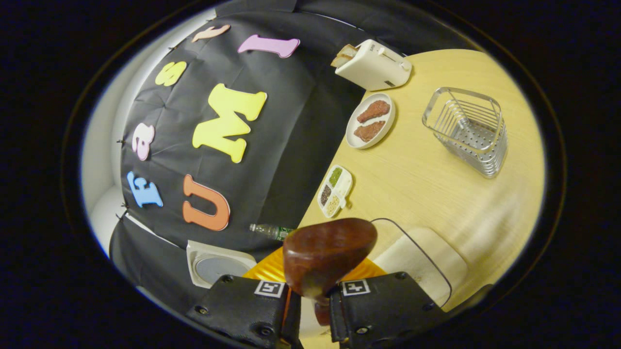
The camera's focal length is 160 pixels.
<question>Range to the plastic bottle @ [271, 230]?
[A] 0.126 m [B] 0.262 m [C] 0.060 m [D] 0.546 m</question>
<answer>[D] 0.546 m</answer>
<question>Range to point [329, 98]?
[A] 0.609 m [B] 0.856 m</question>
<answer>[A] 0.609 m</answer>
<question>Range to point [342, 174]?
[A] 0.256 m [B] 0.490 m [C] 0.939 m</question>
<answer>[B] 0.490 m</answer>
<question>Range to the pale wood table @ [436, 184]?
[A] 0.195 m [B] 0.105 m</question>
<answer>[A] 0.195 m</answer>
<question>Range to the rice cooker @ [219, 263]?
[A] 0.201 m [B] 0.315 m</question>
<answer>[B] 0.315 m</answer>
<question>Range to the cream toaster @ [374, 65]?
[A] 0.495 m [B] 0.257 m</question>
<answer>[B] 0.257 m</answer>
